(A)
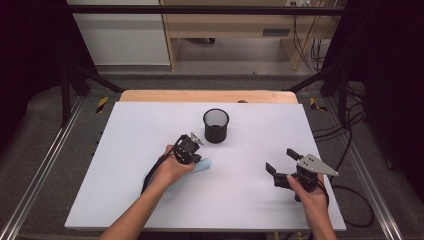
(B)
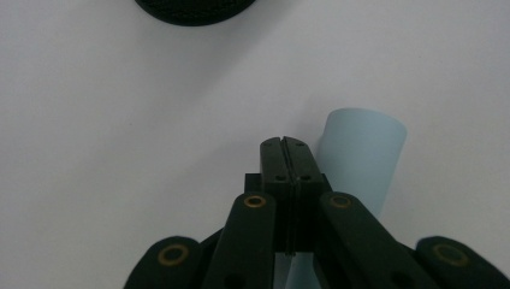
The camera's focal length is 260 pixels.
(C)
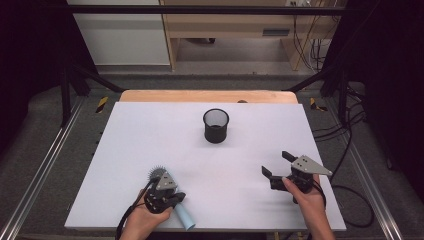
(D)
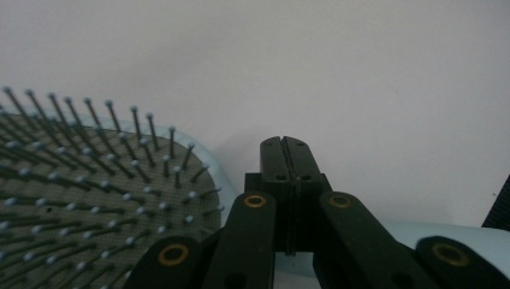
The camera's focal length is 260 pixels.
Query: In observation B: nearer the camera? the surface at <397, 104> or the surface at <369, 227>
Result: the surface at <369, 227>
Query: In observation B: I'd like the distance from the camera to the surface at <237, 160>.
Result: approximately 119 millimeters
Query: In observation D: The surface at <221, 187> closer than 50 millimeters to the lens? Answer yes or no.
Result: no
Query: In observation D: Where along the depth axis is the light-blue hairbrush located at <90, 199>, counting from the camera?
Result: approximately 88 millimeters
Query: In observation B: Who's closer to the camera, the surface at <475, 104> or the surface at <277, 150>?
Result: the surface at <277, 150>
